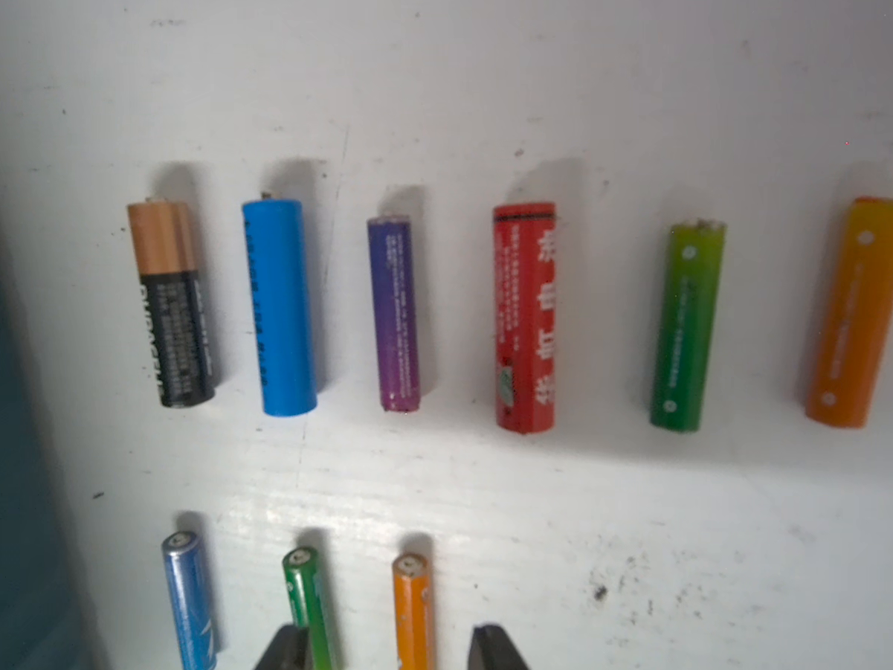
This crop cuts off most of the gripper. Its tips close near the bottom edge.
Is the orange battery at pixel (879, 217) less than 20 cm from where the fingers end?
Yes.
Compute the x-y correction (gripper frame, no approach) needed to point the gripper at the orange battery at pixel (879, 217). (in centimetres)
9.6 cm right, 6.9 cm up.
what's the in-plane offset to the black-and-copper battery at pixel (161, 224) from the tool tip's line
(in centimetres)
5.2 cm left, 6.4 cm up.
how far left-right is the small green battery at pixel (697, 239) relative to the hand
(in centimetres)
6.5 cm right.
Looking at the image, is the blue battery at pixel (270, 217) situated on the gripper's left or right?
Left.
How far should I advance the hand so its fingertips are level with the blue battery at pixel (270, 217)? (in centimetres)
5.3 cm.
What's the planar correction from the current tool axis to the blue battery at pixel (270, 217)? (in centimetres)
2.5 cm left, 6.6 cm up.
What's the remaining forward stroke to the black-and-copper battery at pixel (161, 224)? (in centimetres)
5.8 cm.
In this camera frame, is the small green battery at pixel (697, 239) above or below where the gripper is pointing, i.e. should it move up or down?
Up.
